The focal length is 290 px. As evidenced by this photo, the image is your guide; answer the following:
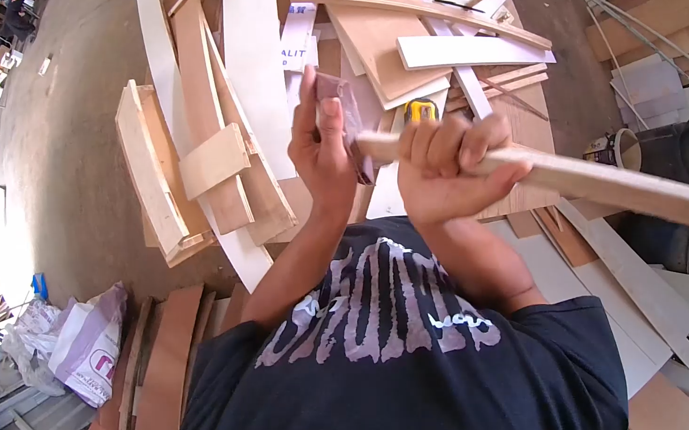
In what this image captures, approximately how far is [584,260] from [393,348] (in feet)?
4.54

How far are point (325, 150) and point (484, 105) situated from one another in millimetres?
543

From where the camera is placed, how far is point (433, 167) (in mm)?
217

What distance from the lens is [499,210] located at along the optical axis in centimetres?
68.2

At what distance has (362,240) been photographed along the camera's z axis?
0.47 m

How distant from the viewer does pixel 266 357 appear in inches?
10.38

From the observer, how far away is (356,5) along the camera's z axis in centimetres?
57.0

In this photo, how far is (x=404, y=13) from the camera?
22.98 inches

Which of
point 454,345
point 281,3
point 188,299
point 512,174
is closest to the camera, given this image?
point 512,174

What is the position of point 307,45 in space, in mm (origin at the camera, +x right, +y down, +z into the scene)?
(-93, -403, 604)

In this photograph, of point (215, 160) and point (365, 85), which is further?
point (365, 85)

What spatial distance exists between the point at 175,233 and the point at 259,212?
0.676 feet

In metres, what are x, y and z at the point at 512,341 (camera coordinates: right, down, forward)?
(0.148, 0.120, 0.210)

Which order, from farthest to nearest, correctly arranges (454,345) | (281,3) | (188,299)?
1. (188,299)
2. (281,3)
3. (454,345)

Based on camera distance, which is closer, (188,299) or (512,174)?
(512,174)

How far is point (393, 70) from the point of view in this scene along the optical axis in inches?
23.64

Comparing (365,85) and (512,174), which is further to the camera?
(365,85)

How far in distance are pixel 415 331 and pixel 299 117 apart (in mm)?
249

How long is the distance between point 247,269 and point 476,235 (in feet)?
1.75

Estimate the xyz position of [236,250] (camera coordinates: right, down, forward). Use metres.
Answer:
(-0.257, 0.088, 0.651)

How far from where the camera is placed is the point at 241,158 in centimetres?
54.0

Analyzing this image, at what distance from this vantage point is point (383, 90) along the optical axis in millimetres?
608

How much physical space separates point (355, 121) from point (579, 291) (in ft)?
4.41
